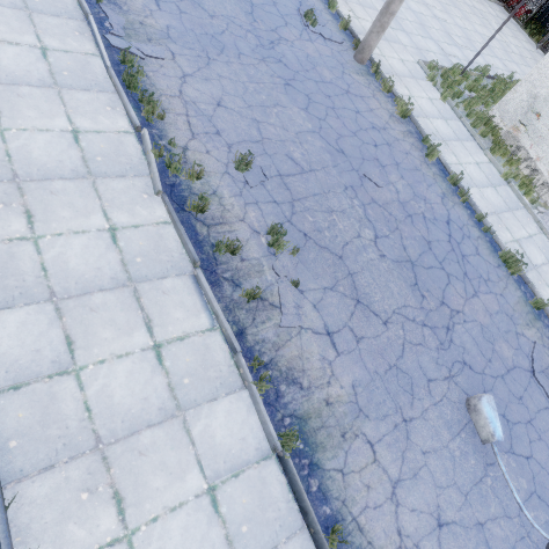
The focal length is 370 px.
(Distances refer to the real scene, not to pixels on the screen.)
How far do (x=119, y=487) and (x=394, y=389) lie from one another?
15.0 ft

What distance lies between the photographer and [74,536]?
369 cm

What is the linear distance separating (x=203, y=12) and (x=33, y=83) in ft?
17.9

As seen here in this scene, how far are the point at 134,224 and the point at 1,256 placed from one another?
1816mm

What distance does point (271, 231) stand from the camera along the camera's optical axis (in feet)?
22.9

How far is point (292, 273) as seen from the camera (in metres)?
6.82

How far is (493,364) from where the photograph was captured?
7914mm

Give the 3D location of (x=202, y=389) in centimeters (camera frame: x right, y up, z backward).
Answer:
(-101, -162, -505)

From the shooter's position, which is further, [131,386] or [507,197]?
[507,197]

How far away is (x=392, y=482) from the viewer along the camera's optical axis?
18.0 feet

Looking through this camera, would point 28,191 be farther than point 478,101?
No

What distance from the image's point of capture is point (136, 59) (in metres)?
8.08

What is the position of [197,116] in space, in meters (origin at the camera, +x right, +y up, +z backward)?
(-1.58, 3.21, -7.98)

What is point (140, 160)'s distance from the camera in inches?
265

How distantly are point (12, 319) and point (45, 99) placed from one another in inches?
160

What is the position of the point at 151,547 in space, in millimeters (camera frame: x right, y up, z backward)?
(-1375, -3047, -3889)

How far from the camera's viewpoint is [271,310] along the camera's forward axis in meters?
6.22

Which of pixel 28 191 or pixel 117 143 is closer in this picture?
pixel 28 191

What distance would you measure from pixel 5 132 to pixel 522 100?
15846 mm

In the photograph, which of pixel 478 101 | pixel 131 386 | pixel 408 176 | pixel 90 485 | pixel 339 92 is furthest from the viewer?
pixel 478 101

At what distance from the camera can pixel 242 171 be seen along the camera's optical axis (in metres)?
7.64

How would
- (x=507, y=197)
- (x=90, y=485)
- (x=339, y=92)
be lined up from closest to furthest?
(x=90, y=485) → (x=339, y=92) → (x=507, y=197)

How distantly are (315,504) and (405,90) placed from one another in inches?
520
